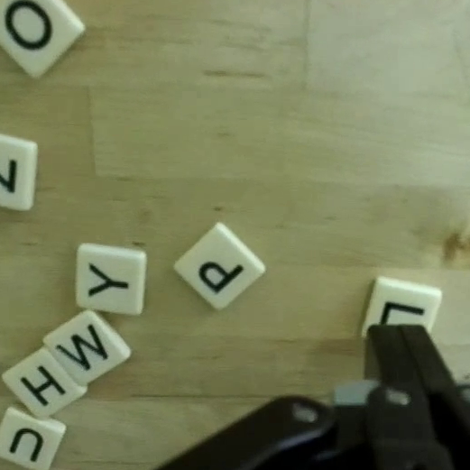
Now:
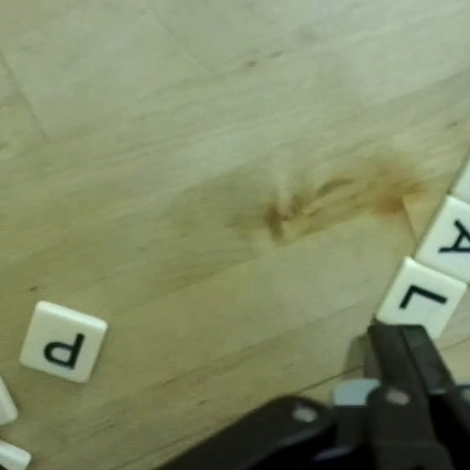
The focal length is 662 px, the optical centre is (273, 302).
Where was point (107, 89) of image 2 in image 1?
[378, 72]
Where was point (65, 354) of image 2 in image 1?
[217, 278]
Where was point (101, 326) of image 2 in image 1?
[260, 268]
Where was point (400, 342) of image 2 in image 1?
on the gripper
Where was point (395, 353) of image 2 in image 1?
on the gripper
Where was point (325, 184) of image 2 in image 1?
out of view
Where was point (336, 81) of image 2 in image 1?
out of view
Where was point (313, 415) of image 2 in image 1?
on the gripper
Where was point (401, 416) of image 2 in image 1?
on the gripper
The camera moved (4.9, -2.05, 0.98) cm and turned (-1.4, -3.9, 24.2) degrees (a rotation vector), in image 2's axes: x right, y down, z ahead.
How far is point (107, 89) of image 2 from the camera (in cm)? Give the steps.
Match in image 1: (378, 72)
Lens distortion: small
With the camera's turn undone = (378, 72) rotated by (1.4, 3.9, -24.2) degrees = (315, 19)
Disparity in x = 315 - 107 = 208 px
Pixels from centre = 315 - 273 = 42 px
Depth = (focal length * move right - pixels from centre * move ahead) / disparity = (662 * 4.9 - 42 * 0.98) / 208 = (3243.8 - 41.16) / 208 = 3202.64 / 208 = 15.4 cm
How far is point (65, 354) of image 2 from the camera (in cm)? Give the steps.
Match in image 1: (217, 278)
Lens distortion: small
With the camera's turn undone = (217, 278) rotated by (1.4, 3.9, -24.2) degrees = (253, 278)
Disparity in x = 253 - 65 = 188 px
Pixels from centre = 253 - 273 = -20 px
Depth = (focal length * move right - pixels from centre * move ahead) / disparity = (662 * 4.9 - (-20) * 0.98) / 188 = (3243.8 - (-19.6)) / 188 = 3263.4 / 188 = 17.4 cm
